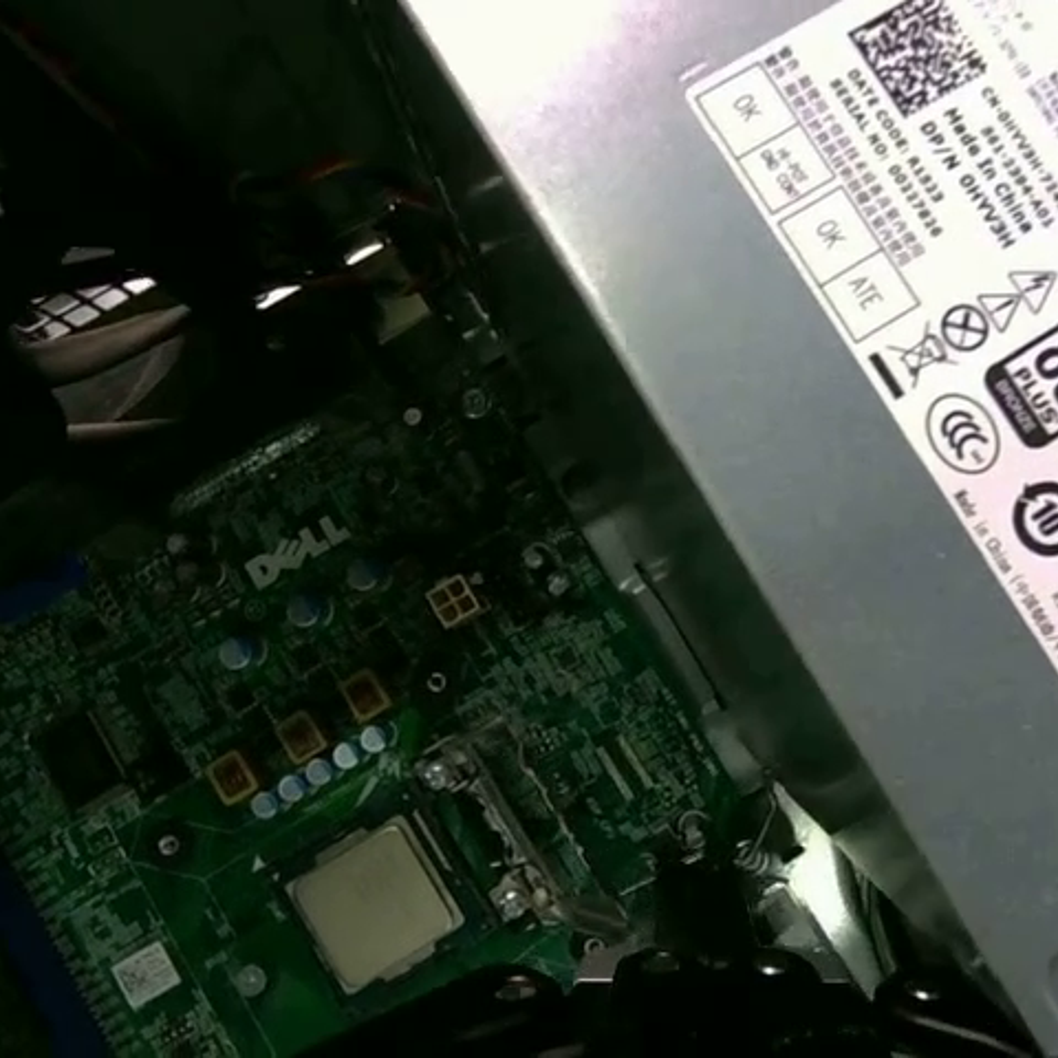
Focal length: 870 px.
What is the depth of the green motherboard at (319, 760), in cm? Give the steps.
Real span ≈ 15.8 cm
Endpoints: (43, 916), (616, 594)
Span in pixels = sqrt((616 - 43)^2 + (916 - 594)^2) = 657 px
Depth = focal length * real span / span in pixels = 870 * 15.8 / 657 = 20.9 cm
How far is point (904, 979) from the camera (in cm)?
10.4
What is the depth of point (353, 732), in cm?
21.2
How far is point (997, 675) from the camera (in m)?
0.079
